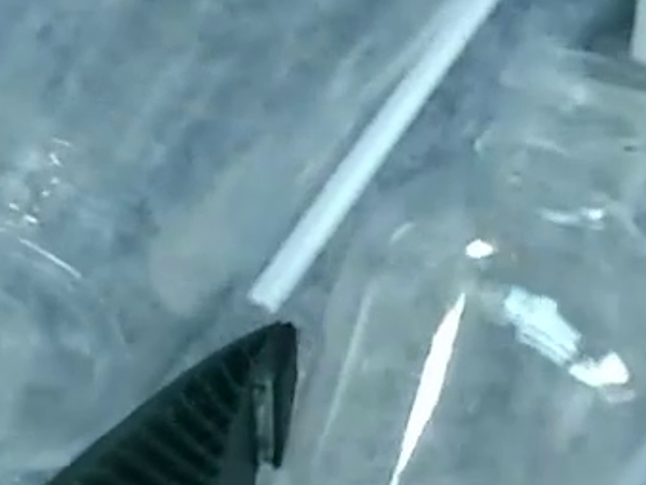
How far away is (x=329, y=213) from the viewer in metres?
0.12

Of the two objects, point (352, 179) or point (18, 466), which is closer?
point (352, 179)

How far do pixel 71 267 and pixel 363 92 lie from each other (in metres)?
0.05

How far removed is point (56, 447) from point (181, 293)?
34 millimetres

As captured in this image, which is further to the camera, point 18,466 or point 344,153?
point 18,466

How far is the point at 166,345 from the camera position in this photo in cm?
12.9

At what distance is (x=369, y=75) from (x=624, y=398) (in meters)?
0.06

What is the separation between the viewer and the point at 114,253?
4.88 inches

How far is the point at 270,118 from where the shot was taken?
114 mm

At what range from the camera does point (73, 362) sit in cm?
13.2

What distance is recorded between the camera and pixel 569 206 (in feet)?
0.38

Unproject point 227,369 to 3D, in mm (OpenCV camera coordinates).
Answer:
(-12, 16, 110)

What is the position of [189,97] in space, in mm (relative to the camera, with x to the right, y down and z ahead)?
(-18, -19, 114)

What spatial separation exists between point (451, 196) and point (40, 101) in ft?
0.19

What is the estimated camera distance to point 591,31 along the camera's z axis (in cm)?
10.7

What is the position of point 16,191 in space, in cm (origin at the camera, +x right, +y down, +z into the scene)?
(-4.3, -0.7, 12.2)

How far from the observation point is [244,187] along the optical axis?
118mm

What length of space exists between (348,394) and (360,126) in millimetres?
39

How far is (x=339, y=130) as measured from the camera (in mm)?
114

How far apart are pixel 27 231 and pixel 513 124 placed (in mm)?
70
